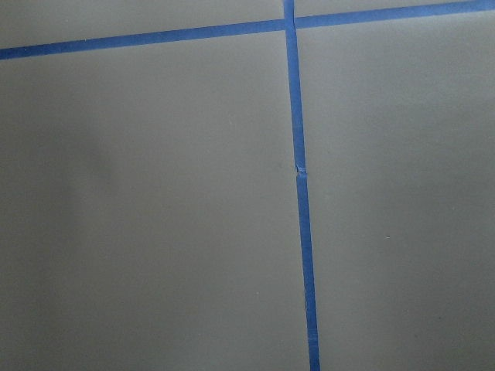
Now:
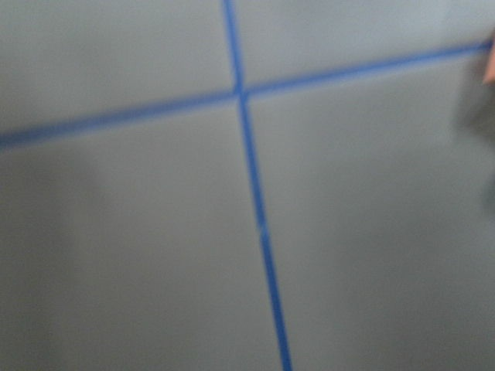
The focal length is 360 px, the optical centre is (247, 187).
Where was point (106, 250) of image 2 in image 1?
[137, 156]
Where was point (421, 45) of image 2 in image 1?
out of view
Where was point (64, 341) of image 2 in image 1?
[83, 247]
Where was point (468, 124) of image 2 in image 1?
out of view
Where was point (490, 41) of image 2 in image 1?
out of view
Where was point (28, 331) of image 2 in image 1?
[45, 232]
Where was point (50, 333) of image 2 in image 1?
[69, 237]
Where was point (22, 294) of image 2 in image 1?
[42, 192]
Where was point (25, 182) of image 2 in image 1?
[56, 71]
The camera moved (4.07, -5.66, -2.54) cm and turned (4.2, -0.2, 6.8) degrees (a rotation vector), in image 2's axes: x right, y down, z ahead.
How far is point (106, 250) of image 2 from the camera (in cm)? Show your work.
Match in image 1: (137, 156)
Lens distortion: small
With the camera's turn undone = (137, 156) rotated by (-4.2, 0.2, -6.8) degrees = (137, 196)
Shift in y = 196 - 250 = -54 px
Pixels from centre = 196 - 187 = 9 px
Depth = (focal length × move down - pixels from centre × move ahead) / shift = (360 × (-5.66) - 9 × (-2.54)) / (-54) = (-2037.6 - (-22.86)) / (-54) = -2014.74 / (-54) = 37.3 cm
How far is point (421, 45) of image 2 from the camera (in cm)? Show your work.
Match in image 1: out of view, so can't triangulate
Estimated depth ≈ 35.1 cm
